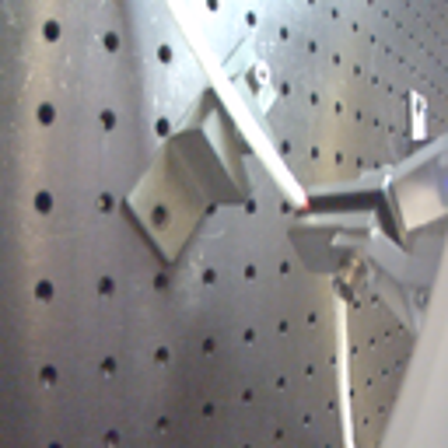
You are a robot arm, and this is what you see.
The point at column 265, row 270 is 0.000 metres above the table.
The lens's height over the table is 0.139 metres.
